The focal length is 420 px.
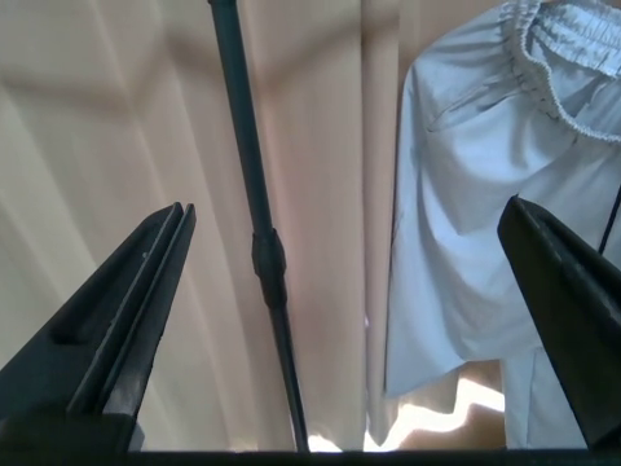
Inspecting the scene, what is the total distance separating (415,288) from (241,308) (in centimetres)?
31.0

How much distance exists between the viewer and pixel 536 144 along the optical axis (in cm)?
49.9

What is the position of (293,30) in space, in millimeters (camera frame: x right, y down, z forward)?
(-21, -247, 519)

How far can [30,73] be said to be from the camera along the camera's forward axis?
1.515 feet

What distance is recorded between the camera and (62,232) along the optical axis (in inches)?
22.74

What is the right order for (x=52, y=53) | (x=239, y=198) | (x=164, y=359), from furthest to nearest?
(x=164, y=359), (x=239, y=198), (x=52, y=53)

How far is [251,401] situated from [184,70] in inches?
29.04

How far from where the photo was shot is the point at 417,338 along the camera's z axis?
778 mm

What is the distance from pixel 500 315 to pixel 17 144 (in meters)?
0.697

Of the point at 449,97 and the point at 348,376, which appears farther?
the point at 348,376

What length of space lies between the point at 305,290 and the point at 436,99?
41.8 centimetres

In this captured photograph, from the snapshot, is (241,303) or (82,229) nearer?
(82,229)

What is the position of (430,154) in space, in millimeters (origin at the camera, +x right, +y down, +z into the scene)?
(166, -108, 584)

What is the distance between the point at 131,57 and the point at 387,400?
89.9 centimetres

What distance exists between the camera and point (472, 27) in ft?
1.627

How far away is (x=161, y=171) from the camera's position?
0.594 m

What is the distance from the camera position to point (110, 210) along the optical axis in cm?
58.7

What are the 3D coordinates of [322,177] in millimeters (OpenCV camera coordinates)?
(19, -82, 640)

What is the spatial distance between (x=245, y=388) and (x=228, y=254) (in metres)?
0.398

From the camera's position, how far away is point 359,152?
0.604 meters

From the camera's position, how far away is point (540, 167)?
507 mm

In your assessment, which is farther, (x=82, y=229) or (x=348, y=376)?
(x=348, y=376)

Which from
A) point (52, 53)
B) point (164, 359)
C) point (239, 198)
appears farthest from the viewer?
point (164, 359)
